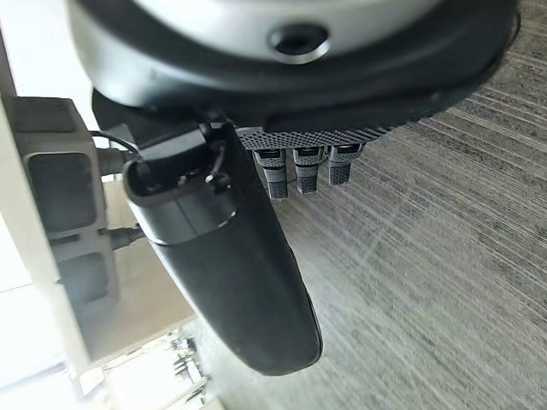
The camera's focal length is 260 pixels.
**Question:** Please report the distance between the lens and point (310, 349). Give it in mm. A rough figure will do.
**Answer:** 99

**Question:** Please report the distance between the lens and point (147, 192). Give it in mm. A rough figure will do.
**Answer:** 65

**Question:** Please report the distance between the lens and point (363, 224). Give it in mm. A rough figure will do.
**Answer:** 745

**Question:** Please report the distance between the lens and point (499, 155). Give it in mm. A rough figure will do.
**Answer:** 491

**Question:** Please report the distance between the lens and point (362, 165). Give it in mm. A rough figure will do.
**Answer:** 709

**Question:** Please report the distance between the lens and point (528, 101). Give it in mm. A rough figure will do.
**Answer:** 446

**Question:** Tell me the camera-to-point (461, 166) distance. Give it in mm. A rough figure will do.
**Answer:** 543

